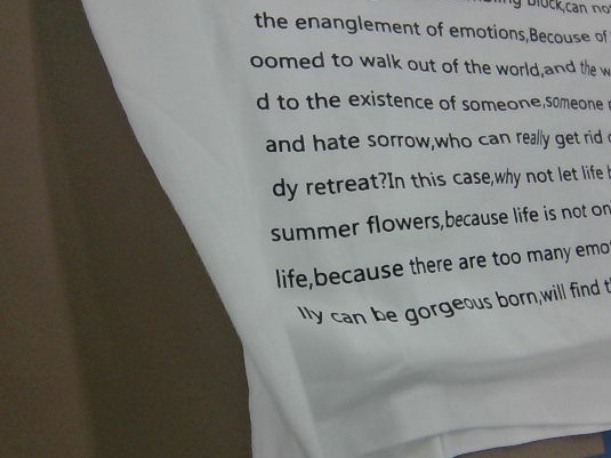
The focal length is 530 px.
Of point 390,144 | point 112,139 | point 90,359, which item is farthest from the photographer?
point 390,144

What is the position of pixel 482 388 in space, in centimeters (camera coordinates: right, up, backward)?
(8.7, -7.8, -26.2)

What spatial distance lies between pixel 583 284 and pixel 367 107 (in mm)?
151

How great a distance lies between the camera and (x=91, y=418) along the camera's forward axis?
8.44 inches

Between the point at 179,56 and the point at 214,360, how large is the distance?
13.6cm

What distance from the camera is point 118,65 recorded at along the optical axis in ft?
0.730

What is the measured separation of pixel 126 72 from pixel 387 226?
0.454ft

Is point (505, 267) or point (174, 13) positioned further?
point (505, 267)

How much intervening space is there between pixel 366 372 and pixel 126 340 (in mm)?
105

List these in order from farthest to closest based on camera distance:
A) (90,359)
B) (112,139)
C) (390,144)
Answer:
(390,144) > (112,139) > (90,359)

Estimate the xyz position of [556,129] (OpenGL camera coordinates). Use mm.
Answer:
(143, 57, -306)

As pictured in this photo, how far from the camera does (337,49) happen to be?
0.895 ft

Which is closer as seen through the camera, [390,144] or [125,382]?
[125,382]

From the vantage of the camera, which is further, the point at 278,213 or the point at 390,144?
the point at 390,144

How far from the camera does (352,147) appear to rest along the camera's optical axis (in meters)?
0.264

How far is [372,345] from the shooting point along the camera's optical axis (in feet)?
0.781

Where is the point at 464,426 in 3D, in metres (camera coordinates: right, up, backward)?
(0.076, -0.095, -0.256)

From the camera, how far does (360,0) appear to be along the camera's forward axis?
0.935 ft

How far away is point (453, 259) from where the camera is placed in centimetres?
26.9

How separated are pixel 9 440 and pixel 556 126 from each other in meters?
0.312

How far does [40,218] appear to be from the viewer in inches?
8.78

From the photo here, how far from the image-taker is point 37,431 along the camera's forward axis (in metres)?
0.208
